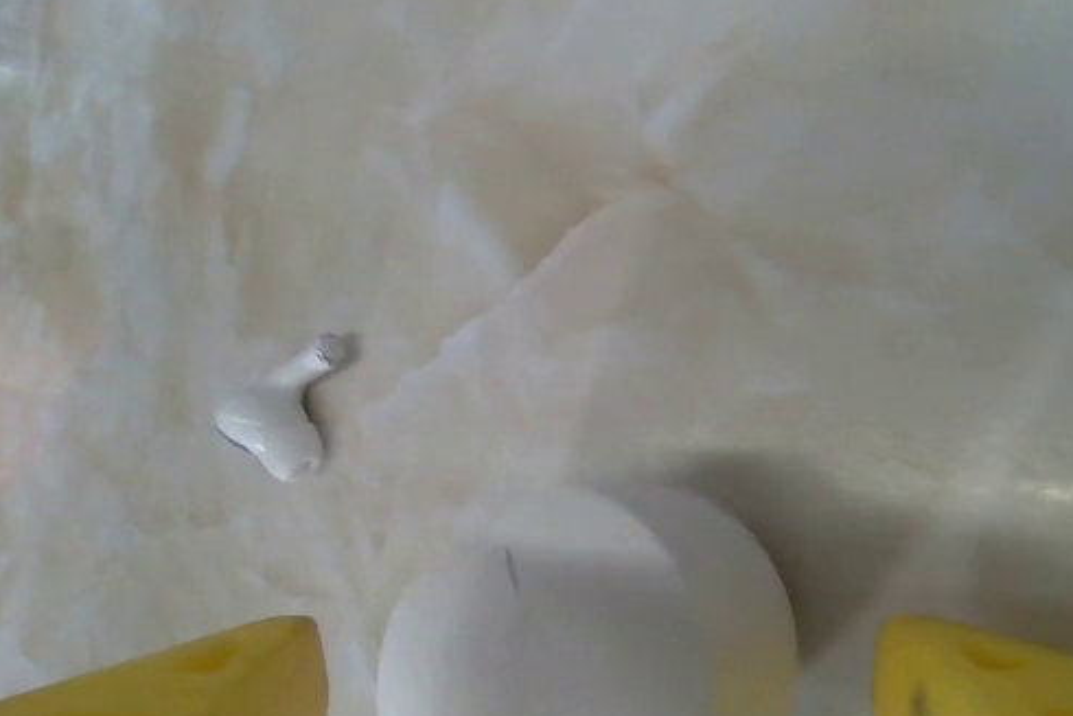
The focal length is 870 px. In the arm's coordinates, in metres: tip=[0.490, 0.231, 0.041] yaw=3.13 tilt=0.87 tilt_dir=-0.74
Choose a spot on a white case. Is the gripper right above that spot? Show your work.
White case: at (583, 666)
Where the gripper would land: (599, 660)
Offset right in the picture: about 0.000 m
Offset up in the picture: about 0.000 m
Picture right, in the arm's axes = (cos(yaw), sin(yaw)) = (cos(3.13), sin(3.13)) = (-1.000, 0.012)
Picture up, in the arm's axes = (-sin(yaw), cos(yaw)) = (-0.012, -1.000)
Move = offset right * picture right + offset up * picture up = 0.000 * (-1.000, 0.012) + 0.000 * (-0.012, -1.000) = (0.000, 0.000) m
Target = tip + move = (0.490, 0.231) + (0.000, 0.000) = (0.490, 0.231) m
Length of the move = sqrt(0.000^2 + 0.000^2) = 0.000 m
Lined up (within 0.02 m)? 0.000 < 0.02, so yes
